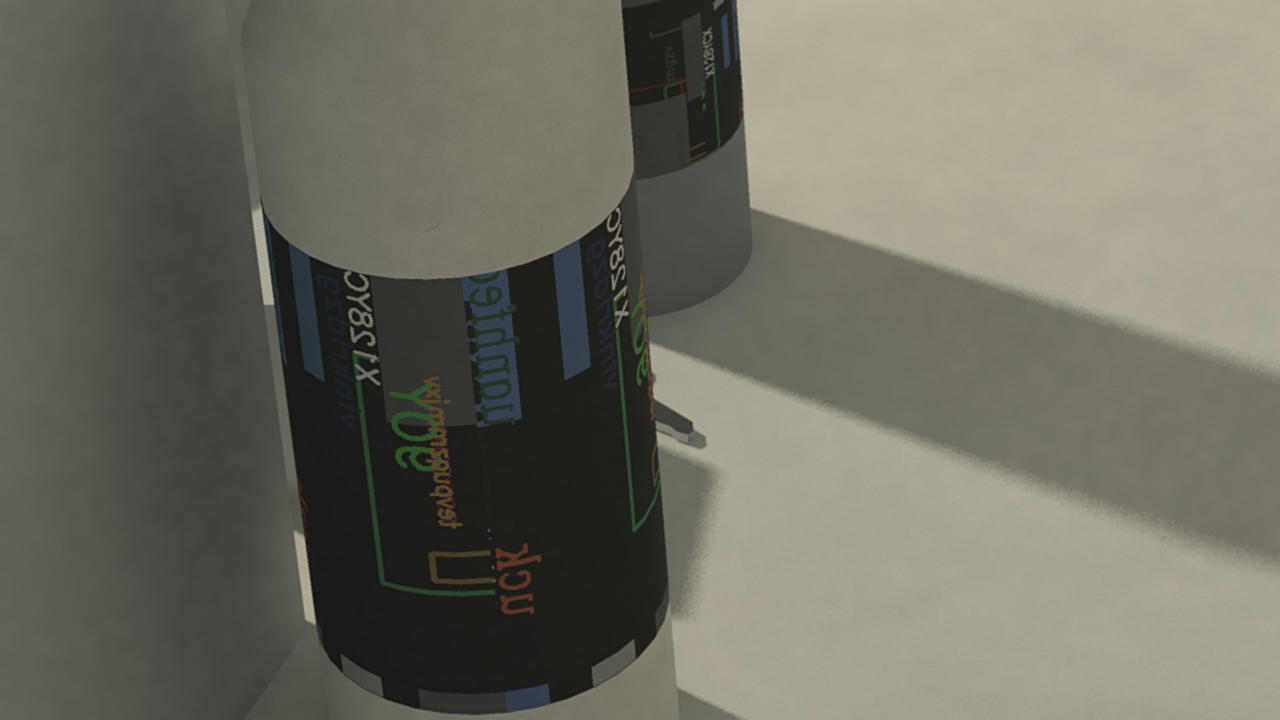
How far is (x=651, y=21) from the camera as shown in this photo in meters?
1.25

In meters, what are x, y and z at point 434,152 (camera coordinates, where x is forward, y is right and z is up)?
(1.034, -0.040, 0.040)

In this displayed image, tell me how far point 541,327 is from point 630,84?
207 millimetres

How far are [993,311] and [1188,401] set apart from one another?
0.06 metres

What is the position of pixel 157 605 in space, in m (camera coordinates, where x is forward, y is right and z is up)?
(1.130, -0.102, -0.052)

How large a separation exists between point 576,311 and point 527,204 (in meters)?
0.03

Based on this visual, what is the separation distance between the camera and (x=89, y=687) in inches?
43.50

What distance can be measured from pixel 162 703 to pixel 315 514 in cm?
6.3

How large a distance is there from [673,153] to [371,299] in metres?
0.23

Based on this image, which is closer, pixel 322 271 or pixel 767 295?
pixel 322 271

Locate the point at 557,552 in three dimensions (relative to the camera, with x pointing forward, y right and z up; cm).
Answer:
(109.5, -1.7, -3.9)

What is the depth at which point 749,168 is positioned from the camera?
1.35m

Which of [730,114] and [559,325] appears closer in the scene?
[559,325]

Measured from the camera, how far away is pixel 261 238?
1238 millimetres

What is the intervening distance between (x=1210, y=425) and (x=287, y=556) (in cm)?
22.1

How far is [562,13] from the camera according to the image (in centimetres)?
103.9

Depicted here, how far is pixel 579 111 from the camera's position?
1.04m

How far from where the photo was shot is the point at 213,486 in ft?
3.76

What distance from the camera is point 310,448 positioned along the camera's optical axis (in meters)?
1.10

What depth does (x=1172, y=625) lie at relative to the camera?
46.76 inches
